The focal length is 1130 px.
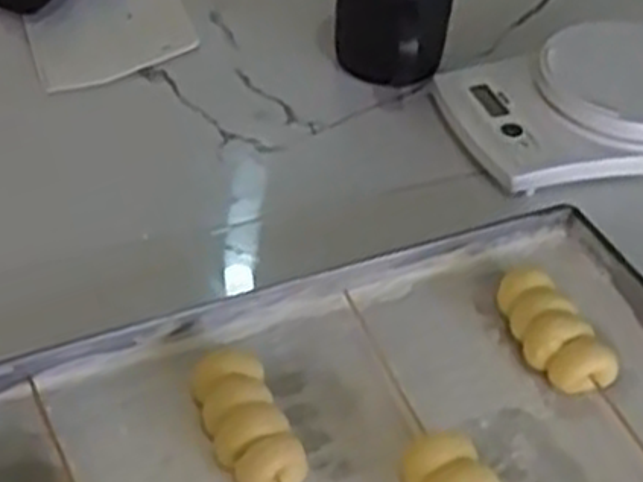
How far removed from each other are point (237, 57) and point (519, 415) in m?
0.358

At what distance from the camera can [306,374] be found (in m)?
0.608

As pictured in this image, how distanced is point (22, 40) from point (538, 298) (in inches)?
18.03

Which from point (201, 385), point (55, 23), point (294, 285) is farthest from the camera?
point (55, 23)

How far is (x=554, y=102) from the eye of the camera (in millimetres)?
755

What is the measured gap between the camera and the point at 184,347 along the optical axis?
0.609 m

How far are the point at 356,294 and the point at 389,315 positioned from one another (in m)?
0.023

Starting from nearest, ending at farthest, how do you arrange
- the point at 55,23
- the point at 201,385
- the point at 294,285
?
the point at 201,385 < the point at 294,285 < the point at 55,23

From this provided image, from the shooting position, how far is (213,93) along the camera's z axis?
79.6cm

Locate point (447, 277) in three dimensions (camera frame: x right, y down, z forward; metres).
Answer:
(0.074, 0.021, 0.667)

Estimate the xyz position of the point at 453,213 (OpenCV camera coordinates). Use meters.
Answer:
(0.085, -0.018, 0.732)

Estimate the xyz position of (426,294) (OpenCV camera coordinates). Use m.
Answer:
(0.060, 0.031, 0.656)

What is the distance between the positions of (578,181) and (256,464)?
314 millimetres

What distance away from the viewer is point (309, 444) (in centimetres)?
57.6

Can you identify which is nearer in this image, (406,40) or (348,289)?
(348,289)

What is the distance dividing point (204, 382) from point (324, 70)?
327mm

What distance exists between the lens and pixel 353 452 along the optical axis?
0.575 m

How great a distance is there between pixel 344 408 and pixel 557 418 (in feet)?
0.364

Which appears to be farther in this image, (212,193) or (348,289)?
(212,193)

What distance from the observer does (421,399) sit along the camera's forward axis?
1.965ft

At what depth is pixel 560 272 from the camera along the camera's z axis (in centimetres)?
68.3

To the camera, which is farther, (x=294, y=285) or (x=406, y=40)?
(x=406, y=40)

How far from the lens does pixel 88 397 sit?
0.583 meters
